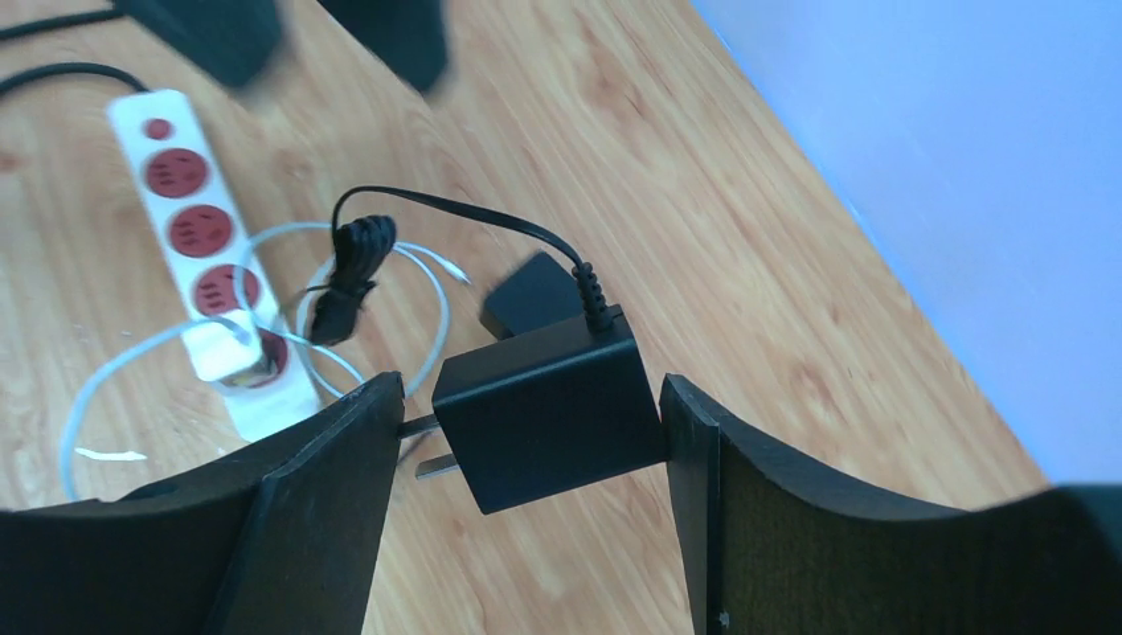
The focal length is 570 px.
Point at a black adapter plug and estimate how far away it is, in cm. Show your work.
Location: (543, 400)
Endpoints: (448, 442), (647, 380)
Size in the image = sqrt((647 - 448)^2 + (442 - 380)^2) = 208 px
Real size ≈ 4.7 cm
Depth = focal length * real size / size in the image = 570 * 4.7 / 208 = 12.9 cm
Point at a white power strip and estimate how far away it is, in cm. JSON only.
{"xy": [173, 164], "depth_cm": 35.8}
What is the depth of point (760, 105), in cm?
55.8
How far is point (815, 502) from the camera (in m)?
0.07
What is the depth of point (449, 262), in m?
0.41
